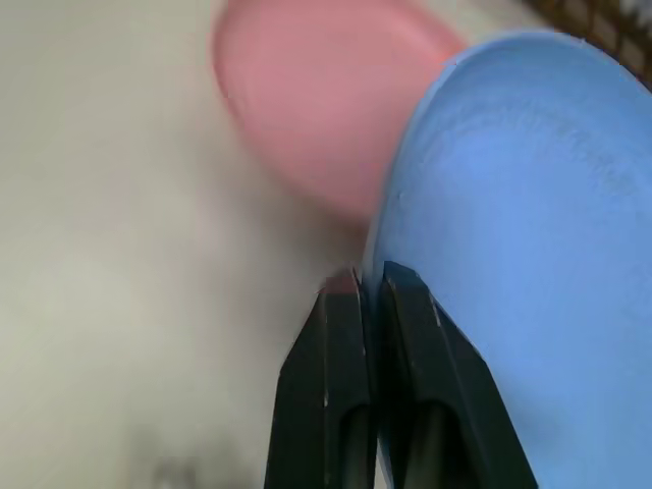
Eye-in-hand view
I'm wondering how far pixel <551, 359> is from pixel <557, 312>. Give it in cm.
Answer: around 1.7 centimeters
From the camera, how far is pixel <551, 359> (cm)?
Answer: around 13.3 centimeters
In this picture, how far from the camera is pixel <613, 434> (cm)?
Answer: around 13.8 centimeters
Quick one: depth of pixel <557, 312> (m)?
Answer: around 0.139 meters
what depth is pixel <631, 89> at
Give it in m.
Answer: around 0.162 meters
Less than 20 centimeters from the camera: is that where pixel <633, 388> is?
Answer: yes
